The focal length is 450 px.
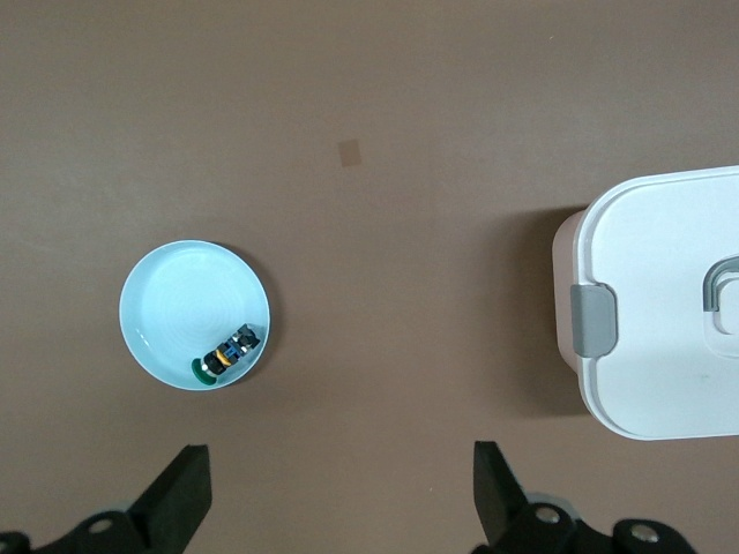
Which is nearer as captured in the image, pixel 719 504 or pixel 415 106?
pixel 415 106

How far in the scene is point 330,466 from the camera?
1.876 ft

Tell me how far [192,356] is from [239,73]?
34.8 centimetres

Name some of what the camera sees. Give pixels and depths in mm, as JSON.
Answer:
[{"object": "blue plate", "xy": [174, 300], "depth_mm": 553}, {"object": "box", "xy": [658, 313], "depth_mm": 386}]

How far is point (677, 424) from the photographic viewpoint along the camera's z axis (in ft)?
1.296

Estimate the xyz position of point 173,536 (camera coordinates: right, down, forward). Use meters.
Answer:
(-0.055, 0.070, 0.123)

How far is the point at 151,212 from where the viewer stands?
1.791 ft

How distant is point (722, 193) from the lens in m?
0.372

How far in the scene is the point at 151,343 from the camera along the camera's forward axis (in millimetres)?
559

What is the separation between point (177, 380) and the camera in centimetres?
55.1

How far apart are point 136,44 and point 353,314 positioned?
412 millimetres

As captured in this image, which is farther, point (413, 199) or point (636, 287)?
point (413, 199)

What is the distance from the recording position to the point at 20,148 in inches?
21.36

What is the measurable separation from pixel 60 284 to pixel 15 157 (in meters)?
0.163

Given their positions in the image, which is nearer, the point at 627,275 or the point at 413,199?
the point at 627,275

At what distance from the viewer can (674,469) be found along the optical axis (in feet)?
1.829

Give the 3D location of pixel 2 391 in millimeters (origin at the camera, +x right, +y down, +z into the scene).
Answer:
(-481, 143, 577)

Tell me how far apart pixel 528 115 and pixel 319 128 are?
0.245 meters
